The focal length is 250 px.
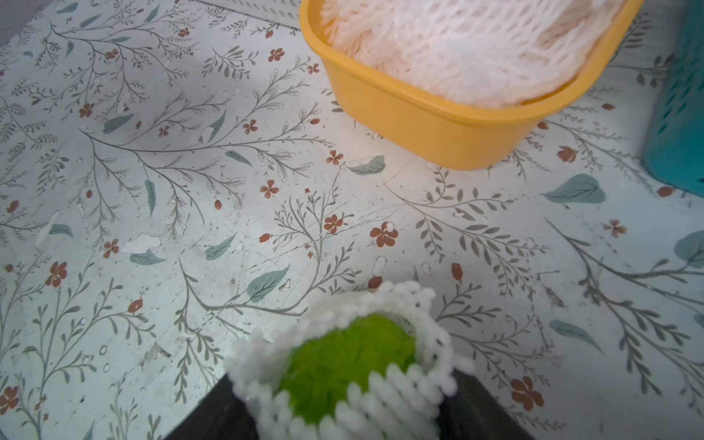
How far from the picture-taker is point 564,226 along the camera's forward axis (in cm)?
14.9

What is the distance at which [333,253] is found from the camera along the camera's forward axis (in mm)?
165

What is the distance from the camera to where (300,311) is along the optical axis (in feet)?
0.511

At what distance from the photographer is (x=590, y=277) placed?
0.453 ft

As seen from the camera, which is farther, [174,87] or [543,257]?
[174,87]

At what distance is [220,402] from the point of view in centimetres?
6.5

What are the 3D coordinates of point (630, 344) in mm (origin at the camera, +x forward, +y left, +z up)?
(126, -145, -62)

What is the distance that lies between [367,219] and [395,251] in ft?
0.090

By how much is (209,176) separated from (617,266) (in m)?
0.279

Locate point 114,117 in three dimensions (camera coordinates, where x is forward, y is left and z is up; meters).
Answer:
(0.246, 0.235, 0.092)

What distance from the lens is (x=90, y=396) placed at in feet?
0.517

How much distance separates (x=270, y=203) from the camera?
0.607 ft

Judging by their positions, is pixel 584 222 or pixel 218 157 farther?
pixel 218 157

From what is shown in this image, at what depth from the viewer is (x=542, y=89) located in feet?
0.374

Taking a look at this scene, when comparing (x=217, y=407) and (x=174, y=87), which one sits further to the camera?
(x=174, y=87)

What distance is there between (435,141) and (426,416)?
12.1 centimetres

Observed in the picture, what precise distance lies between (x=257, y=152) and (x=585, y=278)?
9.21 inches
